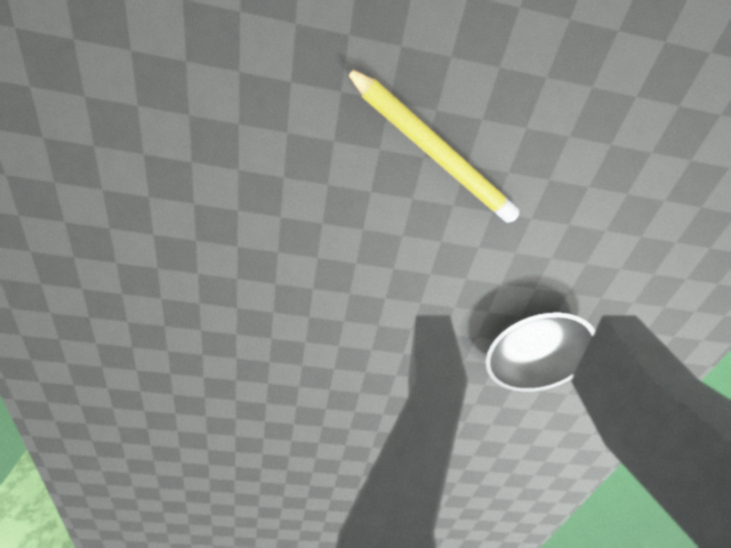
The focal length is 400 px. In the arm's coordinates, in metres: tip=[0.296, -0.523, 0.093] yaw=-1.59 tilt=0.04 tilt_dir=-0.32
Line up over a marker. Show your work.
Marker: at (433, 145)
Where the gripper would land: (418, 141)
Error right in the picture ≈ 0.009 m
Error up in the picture ≈ -0.002 m
Picture right, in the arm's axes = (cos(yaw), sin(yaw)) = (cos(-1.59), sin(-1.59)) = (-0.019, -1.000)
Picture up, in the arm's axes = (-sin(yaw), cos(yaw)) = (1.000, -0.019)
Move = error right × picture right + error up × picture up = 0.009 × (-0.019, -1.000) + (-0.002) × (1.000, -0.019) = (-0.002, -0.009) m
Goal = tip + move = (0.296, -0.523) + (-0.002, -0.009) = (0.294, -0.532) m
Distance to move = √((-0.002)² + (-0.009)²) = 0.009 m
Lined up already (within 0.02 m)? 0.009 < 0.02, so yes
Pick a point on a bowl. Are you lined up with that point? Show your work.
Bowl: at (538, 351)
Where the gripper would land: (418, 141)
Error right in the picture ≈ 0.124 m
Error up in the picture ≈ -0.185 m
Picture right, in the arm's axes = (cos(yaw), sin(yaw)) = (cos(-1.59), sin(-1.59)) = (-0.019, -1.000)
Picture up, in the arm's axes = (-sin(yaw), cos(yaw)) = (1.000, -0.019)
Move = error right × picture right + error up × picture up = 0.124 × (-0.019, -1.000) + (-0.185) × (1.000, -0.019) = (-0.187, -0.120) m
Goal = tip + move = (0.296, -0.523) + (-0.187, -0.120) = (0.109, -0.643) m
Distance to move = √((-0.187)² + (-0.120)²) = 0.222 m
Lined up (within 0.02 m)? 0.222 ≥ 0.02, so no
